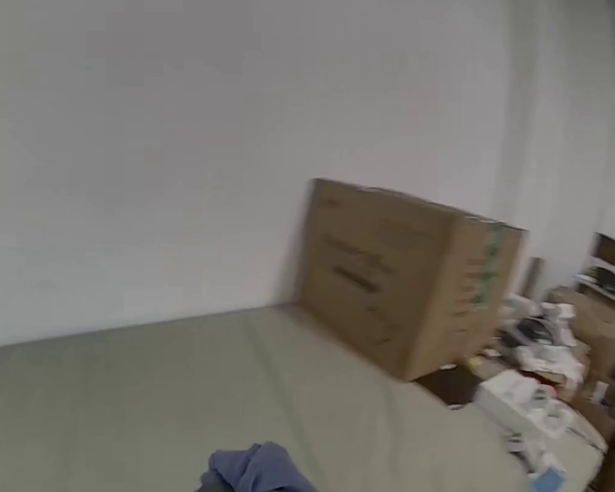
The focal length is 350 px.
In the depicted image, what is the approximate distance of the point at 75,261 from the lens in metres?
0.88

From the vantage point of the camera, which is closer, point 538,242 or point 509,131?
point 509,131

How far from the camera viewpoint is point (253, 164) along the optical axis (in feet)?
3.83

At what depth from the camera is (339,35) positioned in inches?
47.53

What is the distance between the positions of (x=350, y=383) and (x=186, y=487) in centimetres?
54.2

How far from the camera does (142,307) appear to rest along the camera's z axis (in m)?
1.04

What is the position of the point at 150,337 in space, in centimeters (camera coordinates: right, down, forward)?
(-48.0, 27.2, 96.2)

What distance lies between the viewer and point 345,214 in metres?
1.18

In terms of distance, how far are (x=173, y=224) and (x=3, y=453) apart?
31.77 inches

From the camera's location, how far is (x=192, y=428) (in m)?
0.63

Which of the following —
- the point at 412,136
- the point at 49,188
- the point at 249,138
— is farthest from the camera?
the point at 412,136

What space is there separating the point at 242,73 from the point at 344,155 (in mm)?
511

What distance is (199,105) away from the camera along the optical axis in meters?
1.00

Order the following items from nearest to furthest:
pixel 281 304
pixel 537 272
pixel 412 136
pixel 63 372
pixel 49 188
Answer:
pixel 63 372
pixel 49 188
pixel 281 304
pixel 412 136
pixel 537 272

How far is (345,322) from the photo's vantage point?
1171mm

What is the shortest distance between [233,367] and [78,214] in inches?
25.07

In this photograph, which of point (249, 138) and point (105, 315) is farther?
point (249, 138)

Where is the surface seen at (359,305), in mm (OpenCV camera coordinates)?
(171, 188, 1122)

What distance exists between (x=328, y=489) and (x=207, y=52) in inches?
46.86

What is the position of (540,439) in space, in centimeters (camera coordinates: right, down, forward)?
(63.5, 44.1, 68.9)

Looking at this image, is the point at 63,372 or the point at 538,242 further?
the point at 538,242

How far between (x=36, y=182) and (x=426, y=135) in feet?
5.25

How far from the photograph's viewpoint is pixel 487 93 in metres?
1.83
